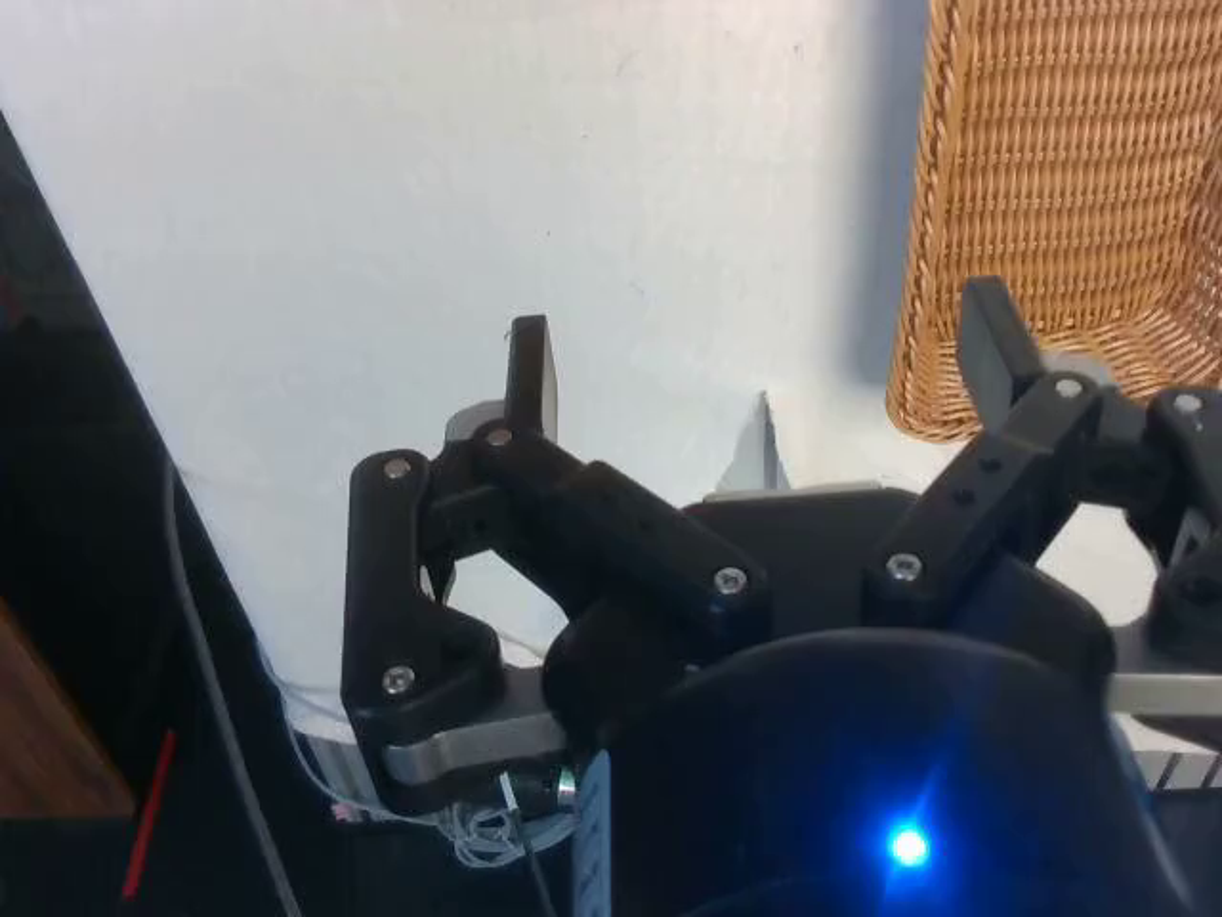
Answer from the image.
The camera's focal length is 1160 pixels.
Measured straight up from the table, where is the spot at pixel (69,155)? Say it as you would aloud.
Zero centimetres
